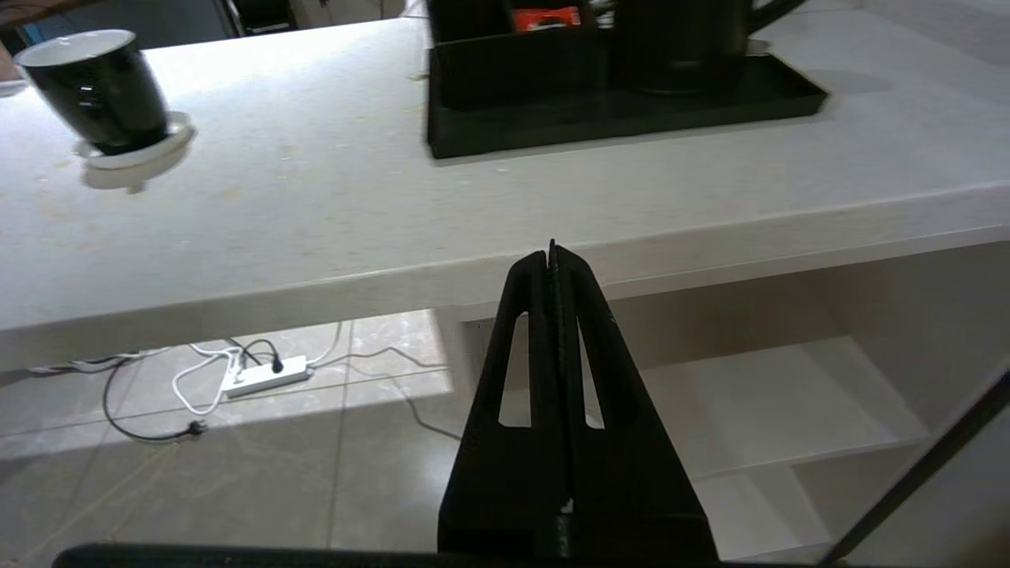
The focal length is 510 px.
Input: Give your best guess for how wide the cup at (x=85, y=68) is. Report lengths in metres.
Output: About 0.09 m
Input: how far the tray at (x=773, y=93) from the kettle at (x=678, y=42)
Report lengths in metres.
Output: About 0.10 m
